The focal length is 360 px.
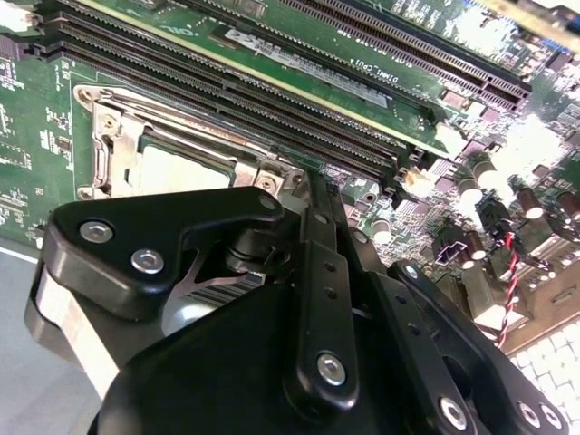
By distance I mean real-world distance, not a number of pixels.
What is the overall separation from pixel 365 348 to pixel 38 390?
17.7cm

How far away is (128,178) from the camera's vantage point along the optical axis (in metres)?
0.162

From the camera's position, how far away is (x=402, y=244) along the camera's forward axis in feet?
0.571

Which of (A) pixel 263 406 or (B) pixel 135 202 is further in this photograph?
(B) pixel 135 202

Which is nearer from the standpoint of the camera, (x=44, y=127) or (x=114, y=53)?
(x=114, y=53)

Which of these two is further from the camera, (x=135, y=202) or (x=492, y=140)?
(x=492, y=140)

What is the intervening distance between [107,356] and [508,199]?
0.155 meters

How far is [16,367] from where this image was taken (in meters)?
0.176

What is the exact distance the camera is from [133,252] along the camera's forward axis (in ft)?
0.238

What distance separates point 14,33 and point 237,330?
124 millimetres

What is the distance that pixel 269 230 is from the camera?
0.357 ft

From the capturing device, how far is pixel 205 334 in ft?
0.217

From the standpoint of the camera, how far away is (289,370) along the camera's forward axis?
0.207 ft

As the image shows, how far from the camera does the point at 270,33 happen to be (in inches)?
4.65

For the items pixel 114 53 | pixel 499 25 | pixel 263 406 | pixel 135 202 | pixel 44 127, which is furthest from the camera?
pixel 44 127

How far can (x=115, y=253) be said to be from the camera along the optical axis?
0.070 m

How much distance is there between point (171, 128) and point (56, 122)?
2.17 inches

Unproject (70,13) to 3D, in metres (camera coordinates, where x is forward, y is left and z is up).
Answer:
(0.121, 0.074, 0.069)

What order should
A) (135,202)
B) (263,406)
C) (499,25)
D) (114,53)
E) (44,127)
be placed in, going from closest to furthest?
(263,406)
(135,202)
(499,25)
(114,53)
(44,127)

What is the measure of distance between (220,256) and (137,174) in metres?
0.075

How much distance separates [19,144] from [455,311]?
0.195m

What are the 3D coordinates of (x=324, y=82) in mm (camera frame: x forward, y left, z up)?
(107, -11, 40)

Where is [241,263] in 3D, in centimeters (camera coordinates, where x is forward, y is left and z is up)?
(10.7, 1.4, -1.4)
